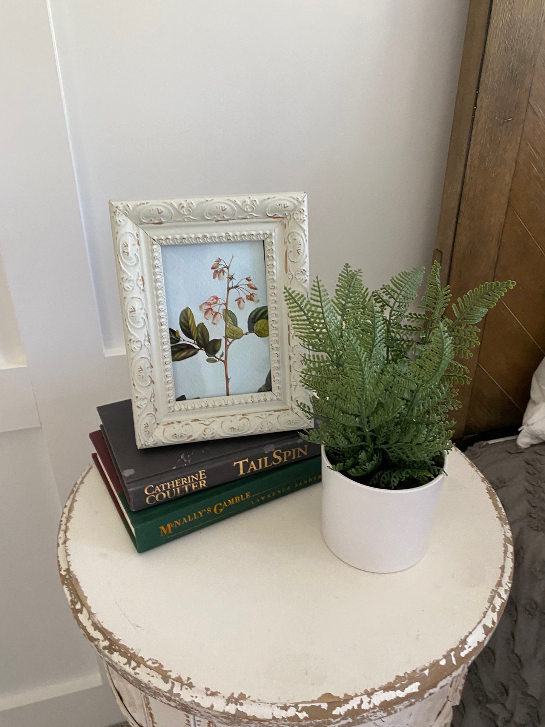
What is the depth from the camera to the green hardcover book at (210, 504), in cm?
63.5
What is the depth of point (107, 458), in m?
0.683
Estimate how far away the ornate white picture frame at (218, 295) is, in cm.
62.4
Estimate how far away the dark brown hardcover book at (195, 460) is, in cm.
63.0
